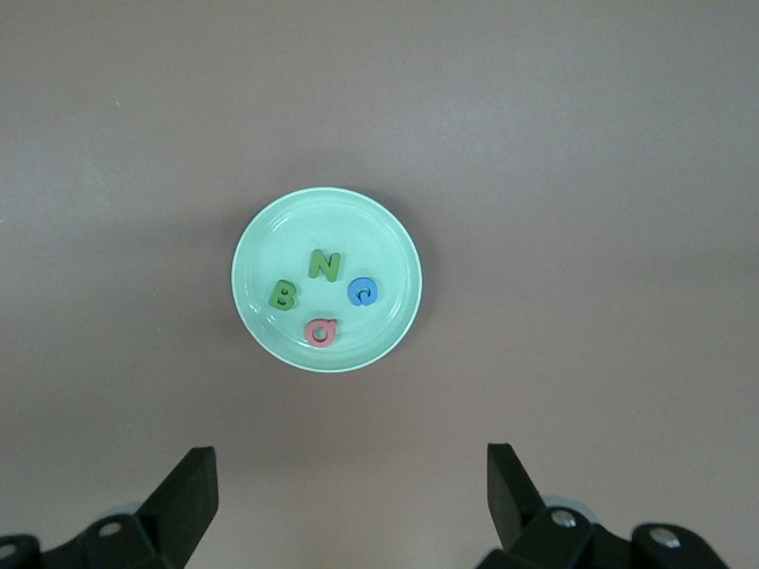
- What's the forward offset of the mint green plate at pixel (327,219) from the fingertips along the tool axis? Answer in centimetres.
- Roughly 33.3 cm ahead of the tips.
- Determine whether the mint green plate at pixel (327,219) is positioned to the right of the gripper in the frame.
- no
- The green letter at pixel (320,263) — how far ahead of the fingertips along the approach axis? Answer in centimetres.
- Roughly 33.4 cm ahead of the tips.
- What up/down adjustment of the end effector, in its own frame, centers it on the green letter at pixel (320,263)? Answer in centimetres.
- In the gripper's frame, the vertical correction needed to align with the green letter at pixel (320,263) is 4.6 cm up.
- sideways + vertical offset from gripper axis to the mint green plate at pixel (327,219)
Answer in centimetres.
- It's 4.3 cm left and 9.2 cm up in the gripper's frame.
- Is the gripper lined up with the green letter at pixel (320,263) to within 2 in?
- no
